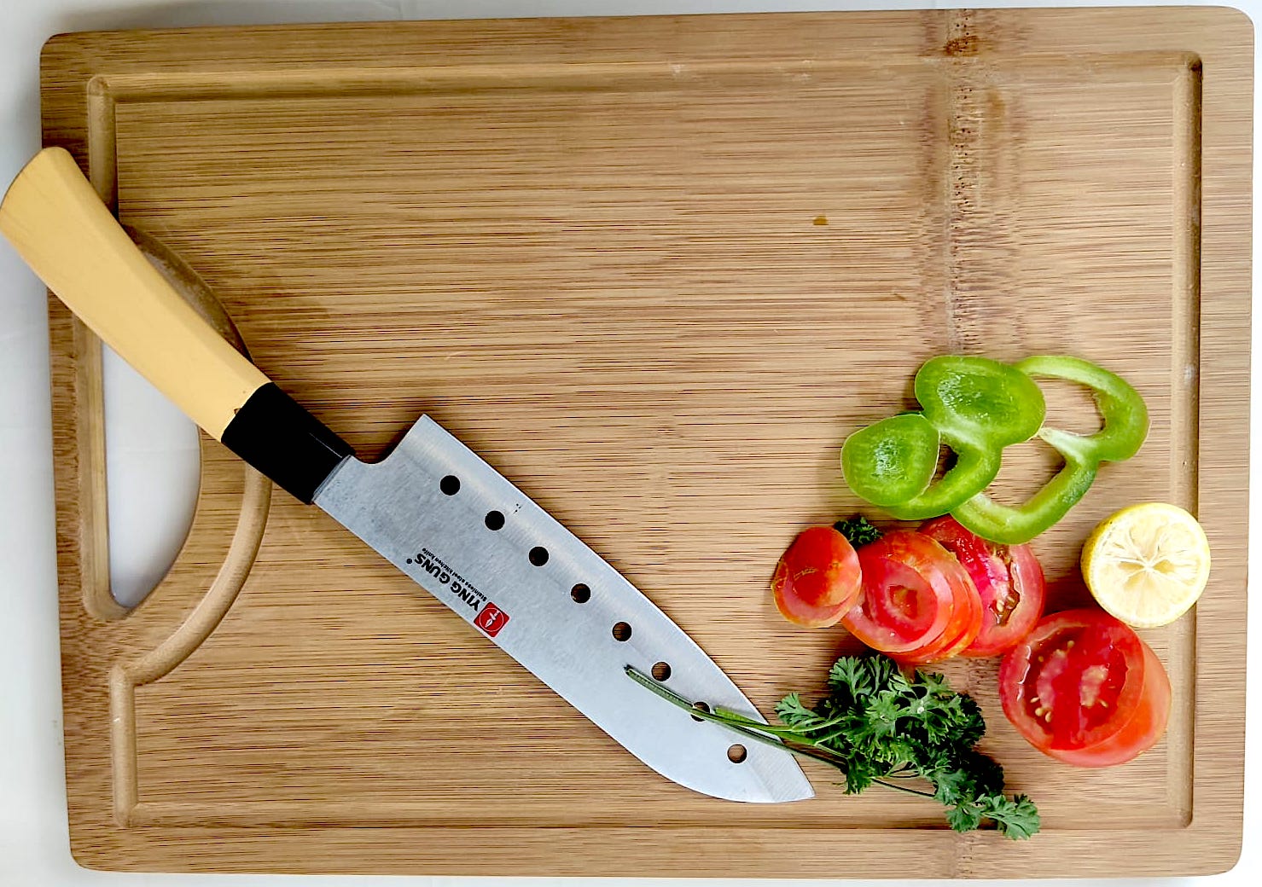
Prompt: The black bolster — depth?
Response: approximately 0.390 m

Prompt: Camera distance of the stainless steel knife blade at column 555, row 610?
Response: approximately 0.403 m

Prompt: From this vantage point, how far off is the green bell pepper ring at column 1070, row 449?
Response: approximately 0.403 m

